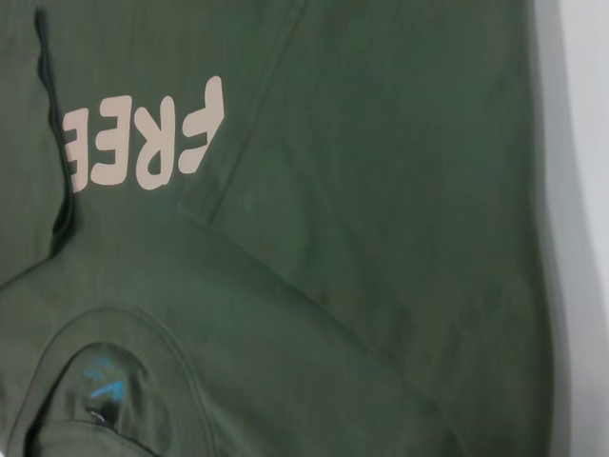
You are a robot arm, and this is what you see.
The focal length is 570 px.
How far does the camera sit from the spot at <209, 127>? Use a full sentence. The z-distance from the camera to the spot at <209, 127> is 11.8 inches.
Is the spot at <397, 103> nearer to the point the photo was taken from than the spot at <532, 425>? Nope.
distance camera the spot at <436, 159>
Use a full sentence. From the viewpoint of this photo, the spot at <436, 159> is 8.5 inches away.
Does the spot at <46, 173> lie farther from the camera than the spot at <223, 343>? Yep.
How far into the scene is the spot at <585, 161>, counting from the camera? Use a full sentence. The spot at <585, 161> sits 7.5 inches from the camera.
